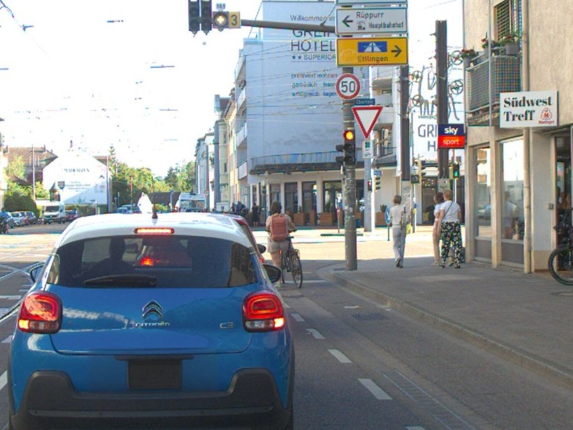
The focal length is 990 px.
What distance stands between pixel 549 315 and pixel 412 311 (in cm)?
240

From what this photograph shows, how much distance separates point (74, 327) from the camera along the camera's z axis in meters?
5.55

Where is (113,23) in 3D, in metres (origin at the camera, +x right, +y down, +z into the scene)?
(-4.05, -4.26, 23.08)

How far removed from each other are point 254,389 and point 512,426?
99.9 inches

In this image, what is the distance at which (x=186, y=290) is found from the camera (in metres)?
5.63

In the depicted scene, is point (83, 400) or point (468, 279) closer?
point (83, 400)

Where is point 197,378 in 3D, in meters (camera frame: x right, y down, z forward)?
(-0.50, 0.86, 5.47)

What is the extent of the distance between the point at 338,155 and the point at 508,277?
5661 cm

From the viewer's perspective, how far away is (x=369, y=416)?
7.53 metres

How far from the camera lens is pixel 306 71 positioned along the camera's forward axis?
244ft

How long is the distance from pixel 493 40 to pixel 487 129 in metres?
1.87

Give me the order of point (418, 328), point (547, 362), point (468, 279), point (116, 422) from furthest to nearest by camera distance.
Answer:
1. point (468, 279)
2. point (418, 328)
3. point (547, 362)
4. point (116, 422)

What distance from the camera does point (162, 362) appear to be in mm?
5530

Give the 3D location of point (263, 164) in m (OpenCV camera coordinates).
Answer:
(-1.74, -3.61, 74.33)

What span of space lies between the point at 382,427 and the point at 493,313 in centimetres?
624

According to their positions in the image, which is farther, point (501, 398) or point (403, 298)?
point (403, 298)

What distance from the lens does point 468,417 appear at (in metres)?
7.57

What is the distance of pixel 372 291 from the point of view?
17.5 m

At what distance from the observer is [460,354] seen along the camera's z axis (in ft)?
34.4

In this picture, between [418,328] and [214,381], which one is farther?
[418,328]

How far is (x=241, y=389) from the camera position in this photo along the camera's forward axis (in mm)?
5561

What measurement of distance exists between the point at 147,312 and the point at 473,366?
493 cm

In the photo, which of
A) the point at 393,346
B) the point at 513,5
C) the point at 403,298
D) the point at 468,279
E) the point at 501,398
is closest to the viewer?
the point at 501,398
